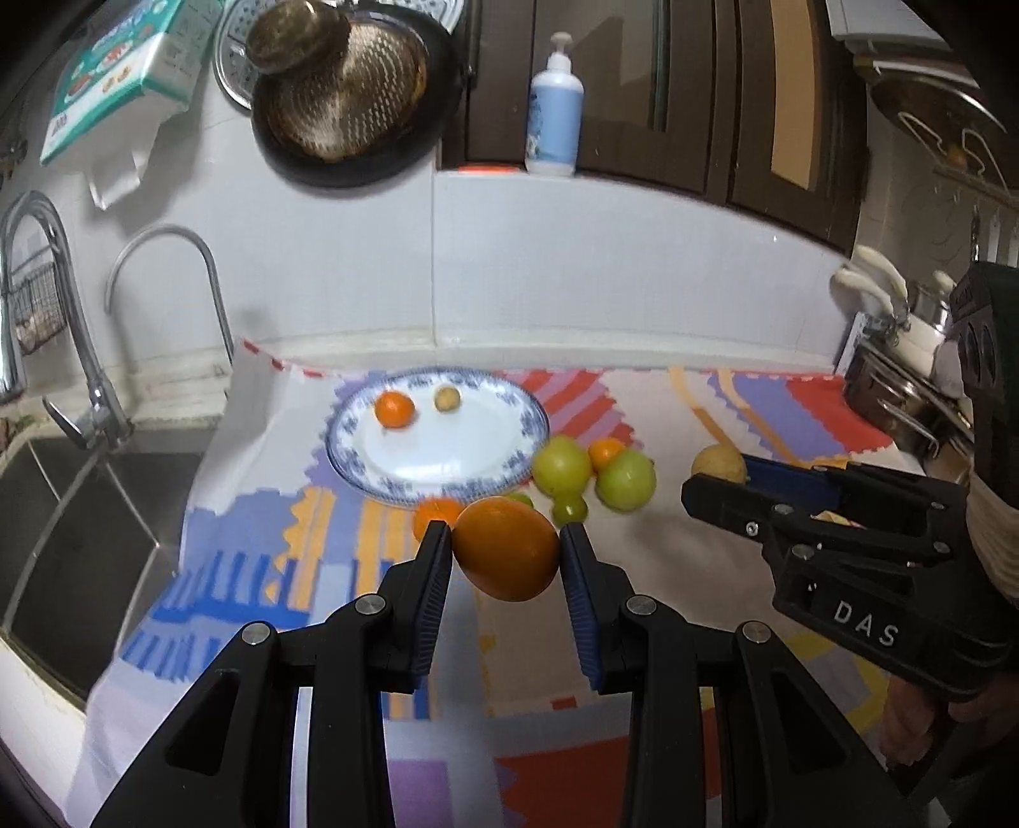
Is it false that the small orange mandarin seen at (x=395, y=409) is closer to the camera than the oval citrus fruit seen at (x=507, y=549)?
Yes
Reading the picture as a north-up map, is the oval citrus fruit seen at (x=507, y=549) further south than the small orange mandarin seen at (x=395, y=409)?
Yes
